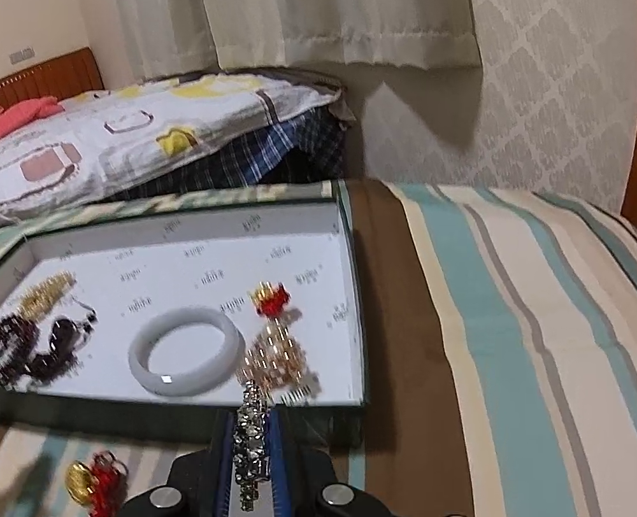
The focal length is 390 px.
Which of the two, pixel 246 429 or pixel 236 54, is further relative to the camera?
pixel 236 54

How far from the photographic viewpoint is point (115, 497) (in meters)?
0.139

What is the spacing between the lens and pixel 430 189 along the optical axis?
0.483 metres

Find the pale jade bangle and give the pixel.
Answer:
(186, 350)

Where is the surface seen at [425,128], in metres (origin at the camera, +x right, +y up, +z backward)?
(0.257, 0.308, -0.860)

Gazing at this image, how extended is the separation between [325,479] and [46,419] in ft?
0.585

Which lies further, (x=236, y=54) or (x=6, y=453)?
(x=236, y=54)

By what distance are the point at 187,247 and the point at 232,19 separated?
39.42 inches

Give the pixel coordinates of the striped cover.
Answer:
(547, 373)

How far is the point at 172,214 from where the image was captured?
32.9cm

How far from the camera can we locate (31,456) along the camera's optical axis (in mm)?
152

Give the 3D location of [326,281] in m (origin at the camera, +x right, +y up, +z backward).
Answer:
(0.006, -0.016, -0.282)

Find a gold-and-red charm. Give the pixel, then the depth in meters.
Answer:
(95, 478), 0.140 meters

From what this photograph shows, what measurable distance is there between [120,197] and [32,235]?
0.368 meters

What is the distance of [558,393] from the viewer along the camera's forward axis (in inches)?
7.31

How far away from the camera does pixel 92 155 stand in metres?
0.686

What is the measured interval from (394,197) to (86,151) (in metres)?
0.646

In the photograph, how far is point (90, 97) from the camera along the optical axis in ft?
6.492

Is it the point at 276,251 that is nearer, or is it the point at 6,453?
the point at 6,453

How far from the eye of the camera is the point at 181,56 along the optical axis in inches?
46.83

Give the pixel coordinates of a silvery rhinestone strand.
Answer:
(250, 456)
